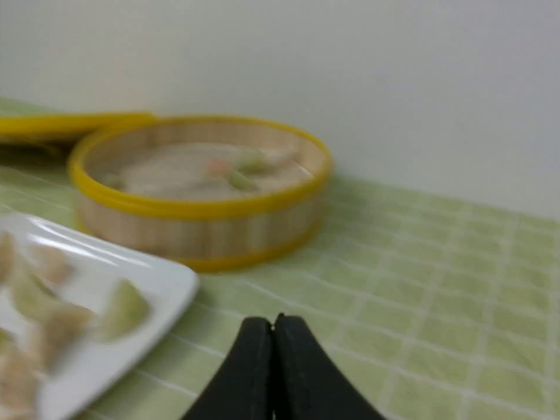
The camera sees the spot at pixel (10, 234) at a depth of 484 millimeters.
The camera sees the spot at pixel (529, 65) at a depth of 538 millimeters.
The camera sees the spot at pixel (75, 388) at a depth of 325 millimeters.
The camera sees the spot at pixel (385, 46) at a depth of 594 millimeters.
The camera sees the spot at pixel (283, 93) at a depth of 675 millimeters.
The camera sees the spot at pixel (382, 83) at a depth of 611 millimeters.
